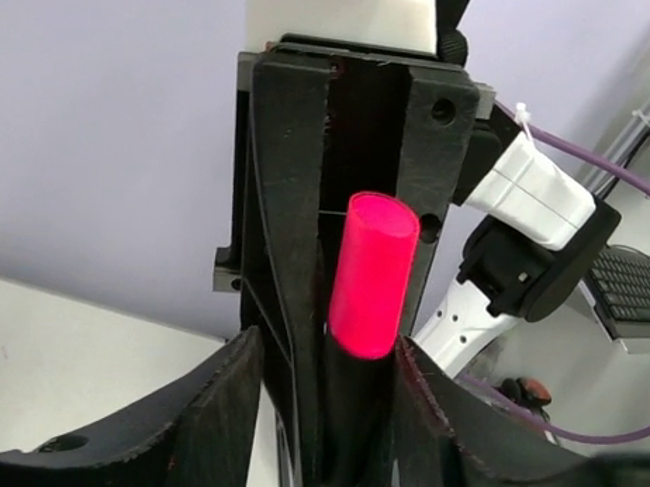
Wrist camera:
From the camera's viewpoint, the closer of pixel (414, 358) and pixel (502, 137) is pixel (414, 358).
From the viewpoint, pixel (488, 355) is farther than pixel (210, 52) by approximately 30.1 centimetres.
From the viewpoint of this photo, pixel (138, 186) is 73.5 centimetres away.
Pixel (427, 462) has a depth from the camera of 8.1 centimetres.
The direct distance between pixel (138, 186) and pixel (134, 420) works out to 69.1 centimetres.
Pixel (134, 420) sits 8.6 centimetres from the camera.
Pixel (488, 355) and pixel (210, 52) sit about 67.0 centimetres from each other.
